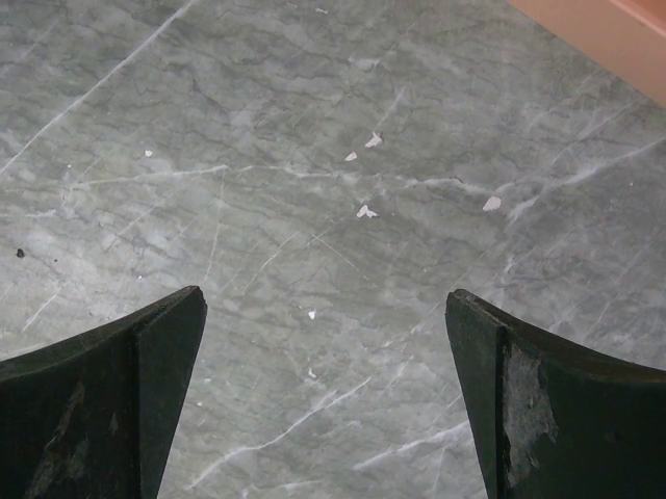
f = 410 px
what depth is the spot at <359, 119> at
Measure in metres. Tell me briefly.
Estimated at 0.234m.
Along the viewing direction, how far away is the spot at <206, 189> in metres? Tell me briefly.
Around 0.238m.
Camera-to-spot at <249, 405> range in metres? Answer in a sentence.
That's 0.246m.
Out of the spot at <188, 319> and the spot at <367, 466>, which one is the farther away? Tell me briefly.
The spot at <367, 466>, by depth.
Tell me the distance between the camera and the spot at <409, 453>. Measure in metres. Tell me briefly.
0.247m or so.
